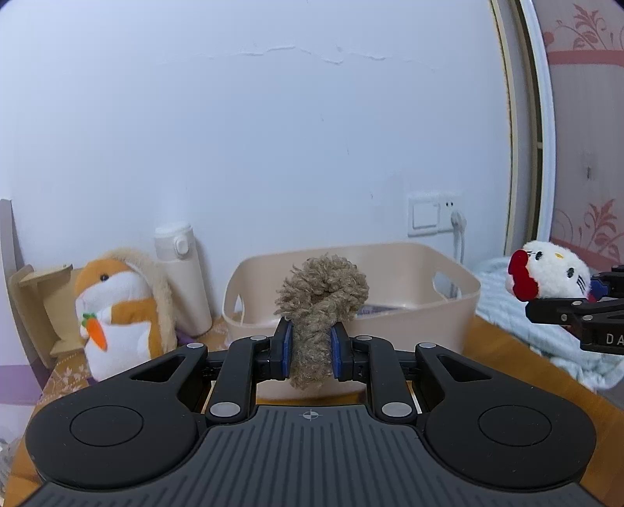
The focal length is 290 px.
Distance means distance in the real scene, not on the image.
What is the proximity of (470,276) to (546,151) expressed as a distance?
0.572 metres

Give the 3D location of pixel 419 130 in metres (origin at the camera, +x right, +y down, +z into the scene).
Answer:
(0.227, -0.264, 0.546)

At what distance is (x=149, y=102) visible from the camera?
1.216 feet

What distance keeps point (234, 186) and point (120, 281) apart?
242 mm

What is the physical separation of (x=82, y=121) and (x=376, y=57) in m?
0.550

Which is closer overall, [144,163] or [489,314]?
[144,163]

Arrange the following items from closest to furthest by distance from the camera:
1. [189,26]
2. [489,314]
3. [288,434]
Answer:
[288,434] < [189,26] < [489,314]

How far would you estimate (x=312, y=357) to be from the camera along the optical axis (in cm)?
13.0

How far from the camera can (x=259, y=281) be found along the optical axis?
0.448 metres

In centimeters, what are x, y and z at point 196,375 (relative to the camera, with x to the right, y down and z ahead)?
(-3.6, 3.8, 8.2)

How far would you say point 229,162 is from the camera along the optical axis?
0.449m

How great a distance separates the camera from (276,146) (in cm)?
46.6

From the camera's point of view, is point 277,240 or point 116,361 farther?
point 277,240

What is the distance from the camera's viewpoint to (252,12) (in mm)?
370

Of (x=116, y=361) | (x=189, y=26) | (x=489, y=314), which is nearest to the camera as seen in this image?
(x=116, y=361)

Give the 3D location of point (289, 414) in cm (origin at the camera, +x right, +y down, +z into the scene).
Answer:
(-0.5, 3.7, 6.0)

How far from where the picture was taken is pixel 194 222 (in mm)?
458

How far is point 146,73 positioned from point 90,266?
318mm

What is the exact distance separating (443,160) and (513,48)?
1.659ft

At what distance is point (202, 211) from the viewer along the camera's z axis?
0.458 meters

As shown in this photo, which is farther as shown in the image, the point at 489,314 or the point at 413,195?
the point at 413,195

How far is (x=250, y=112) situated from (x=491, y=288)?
22.22 inches

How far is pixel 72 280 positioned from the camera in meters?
0.361
